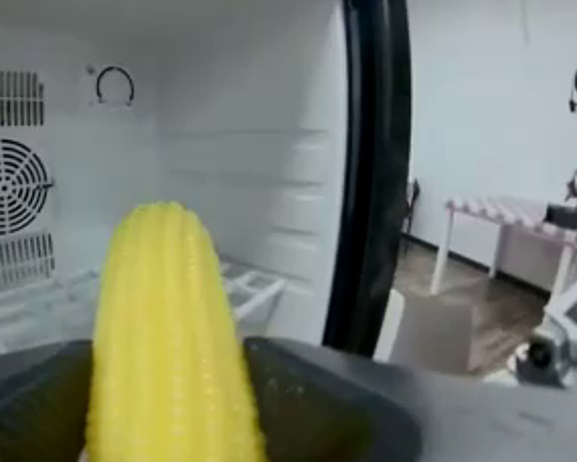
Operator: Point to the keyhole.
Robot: I don't see any keyhole in this image.
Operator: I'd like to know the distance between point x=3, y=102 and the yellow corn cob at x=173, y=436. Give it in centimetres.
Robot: 26.7 centimetres
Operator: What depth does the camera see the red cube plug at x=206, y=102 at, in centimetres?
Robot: I can't tell, because I don't see any red cube plug.
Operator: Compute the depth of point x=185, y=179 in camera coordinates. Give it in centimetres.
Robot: 31.1 centimetres
